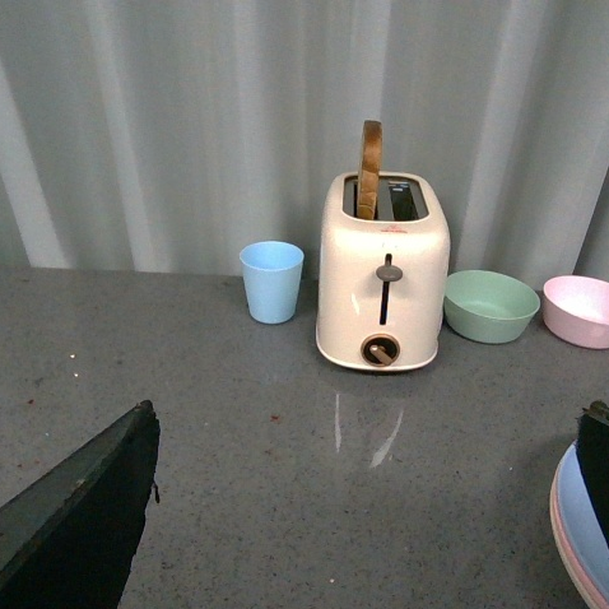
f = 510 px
the toaster distance from lens: 47.9 cm
lateral move to align with the toaster: right: 5.2 cm
